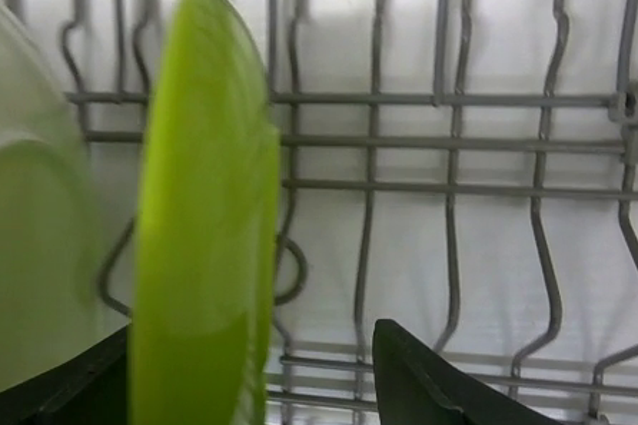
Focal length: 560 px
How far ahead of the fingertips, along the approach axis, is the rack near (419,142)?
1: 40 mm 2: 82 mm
2

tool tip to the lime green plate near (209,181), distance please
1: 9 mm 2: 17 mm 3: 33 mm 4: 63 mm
4

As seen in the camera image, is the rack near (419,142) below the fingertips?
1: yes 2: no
2

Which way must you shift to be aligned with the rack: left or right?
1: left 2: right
2

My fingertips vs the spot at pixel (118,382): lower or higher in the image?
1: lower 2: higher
2

